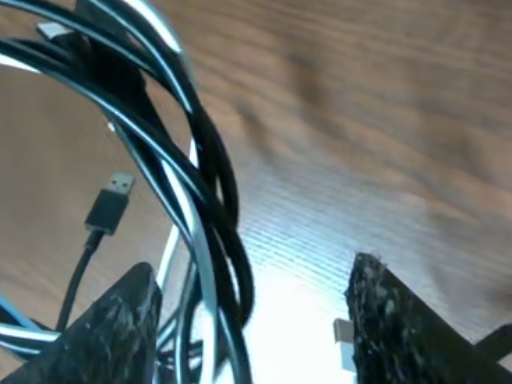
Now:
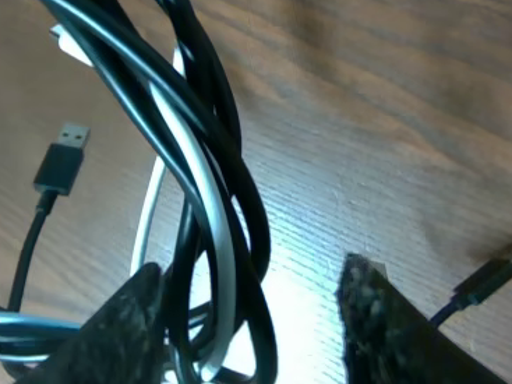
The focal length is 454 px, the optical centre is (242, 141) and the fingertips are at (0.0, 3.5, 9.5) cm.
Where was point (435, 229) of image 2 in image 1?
[442, 272]
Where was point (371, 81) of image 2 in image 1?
[377, 138]
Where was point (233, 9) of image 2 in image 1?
[252, 76]
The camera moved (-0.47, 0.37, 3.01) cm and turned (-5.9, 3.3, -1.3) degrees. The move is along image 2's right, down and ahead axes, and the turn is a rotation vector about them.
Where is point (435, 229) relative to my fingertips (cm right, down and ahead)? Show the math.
Match in image 1: (442, 272)
Lens distortion: small
Corrected for the turn = (442, 272) rotated by (5.9, -3.3, 1.3) degrees = (405, 224)
Parallax in x = 405 - 435 = -30 px
Pixels from centre = 405 - 242 = 163 px
Depth = (focal length * move right - pixels from centre * move ahead) / parallax = (454 * (-0.47) - 163 * 3.01) / (-30) = (-213.38 - 490.63) / (-30) = -704.01 / (-30) = 23.5 cm
Right of the camera = (x - centre x) * depth / focal length = (435 - 242) * 23.5 / 454 = 10.0 cm
Down from the camera = (y - centre y) * depth / focal length = (229 - 141) * 23.5 / 454 = 4.6 cm
Offset = (right, down, depth) - fingertips = (10.0, 4.6, 23.5) - (0.0, 3.5, 9.5) = (10.0, 1.1, 14.0) cm
Between the fingers? no
